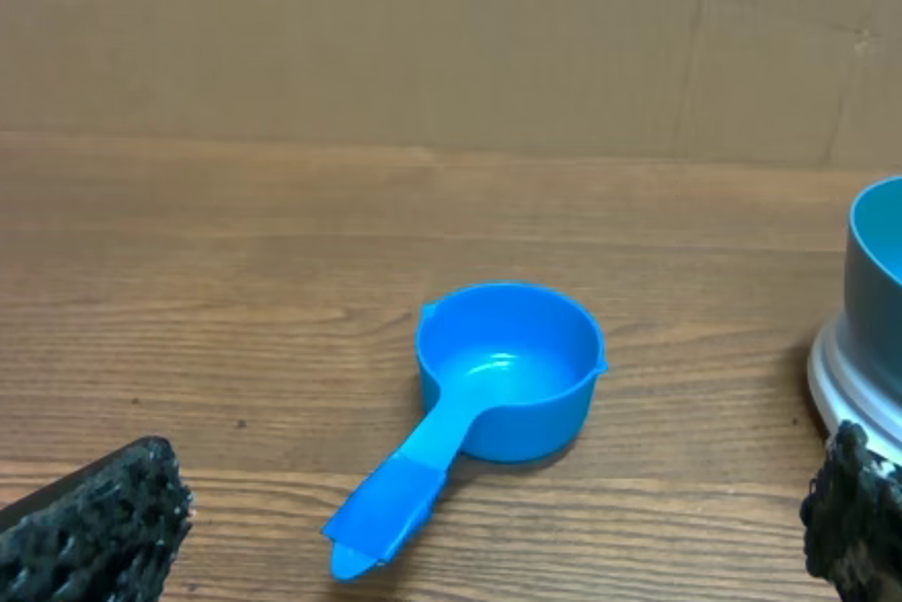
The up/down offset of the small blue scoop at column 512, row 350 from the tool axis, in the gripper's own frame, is 5.3 inches down.
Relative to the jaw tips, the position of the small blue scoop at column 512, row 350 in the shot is higher.
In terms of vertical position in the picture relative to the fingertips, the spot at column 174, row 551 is further down.
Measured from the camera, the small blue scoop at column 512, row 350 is 13.9 inches away.
